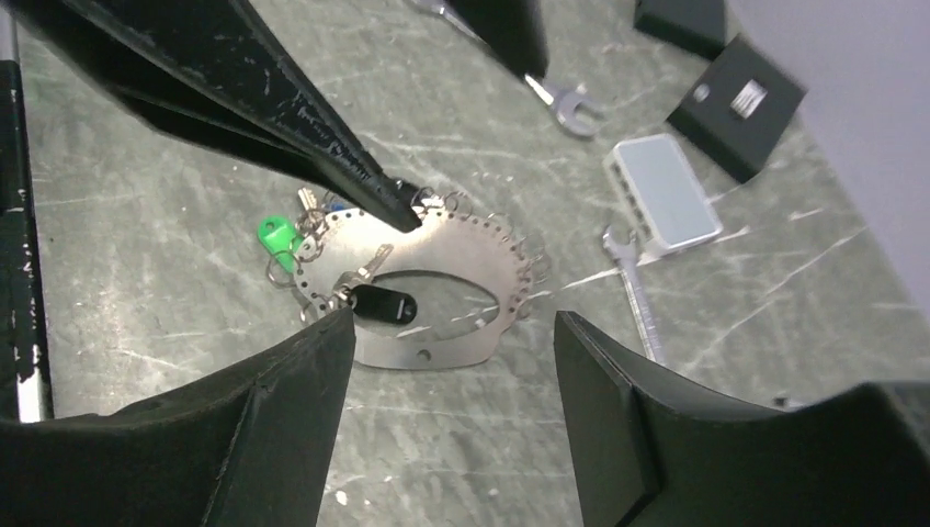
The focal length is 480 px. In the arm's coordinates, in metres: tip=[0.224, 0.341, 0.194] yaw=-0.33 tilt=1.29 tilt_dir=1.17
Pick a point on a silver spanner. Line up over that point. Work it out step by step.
Silver spanner: at (621, 251)
Spot straight below the gripper: (393, 397)
Gap right in the picture ~ 0.179 m
Gap up in the picture ~ 0.125 m
Picture right, in the arm's axes = (cos(yaw), sin(yaw)) = (cos(-0.33), sin(-0.33)) = (0.946, -0.324)
Picture up, in the arm's axes = (-sin(yaw), cos(yaw)) = (0.324, 0.946)
Move = gap right * picture right + gap up * picture up = 0.179 * (0.946, -0.324) + 0.125 * (0.324, 0.946) = (0.210, 0.060) m
New position = tip + move = (0.224, 0.341) + (0.210, 0.060) = (0.434, 0.401) m
Length of the move = sqrt(0.210**2 + 0.060**2) = 0.218 m
Lined up already (within 0.02 m)? 0.218 >= 0.02, so no
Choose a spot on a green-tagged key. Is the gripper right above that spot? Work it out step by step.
Green-tagged key: at (279, 236)
Spot straight below the gripper: (393, 397)
Gap right in the picture ~ -0.087 m
Gap up in the picture ~ 0.101 m
Picture right, in the arm's axes = (cos(yaw), sin(yaw)) = (cos(-0.33), sin(-0.33)) = (0.946, -0.324)
Picture up, in the arm's axes = (-sin(yaw), cos(yaw)) = (0.324, 0.946)
Move = gap right * picture right + gap up * picture up = -0.087 * (0.946, -0.324) + 0.101 * (0.324, 0.946) = (-0.050, 0.124) m
New position = tip + move = (0.224, 0.341) + (-0.050, 0.124) = (0.174, 0.465) m
Length of the move = sqrt((-0.050)**2 + 0.124**2) = 0.134 m
Lined up (within 0.02 m)? 0.134 >= 0.02, so no
